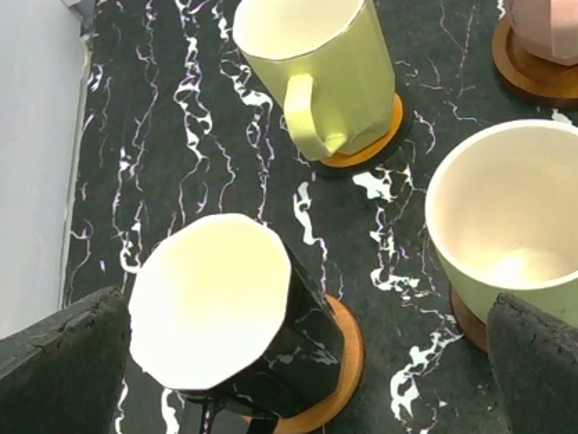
(1) Would the surface at [322, 40] be more than 0.8 m from the camera in this shot? Yes or no?
Solution: no
(2) I want to know how far the surface at [462, 22] is from the camera. I need it in m. A rough figure will do.
Solution: approx. 0.45 m
(3) The surface at [347, 76] is how far from the camera? I need it in m. A rough figure will do.
Solution: approx. 0.35 m
(4) Please report the distance between the lens and the surface at [354, 61]. I need it in m. A rough figure will do.
Solution: approx. 0.35 m
(5) i need the depth for the surface at [412, 162]
I need it in m. A rough figure will do.
Solution: approx. 0.41 m
